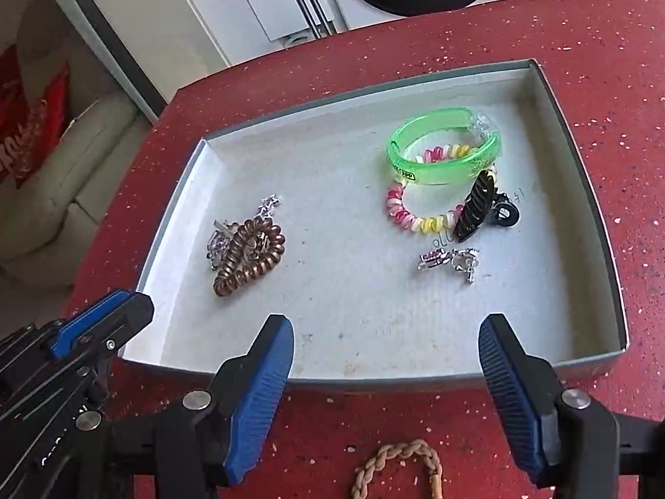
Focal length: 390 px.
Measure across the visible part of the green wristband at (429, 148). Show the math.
Actual size ≈ 7.2 cm
Edge pixels: (388, 156), (499, 137)
Size in pixels = √((499 - 388)² + (156 - 137)²) = 113 px
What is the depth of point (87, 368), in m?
0.12
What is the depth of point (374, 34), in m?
0.41
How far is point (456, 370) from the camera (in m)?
0.18
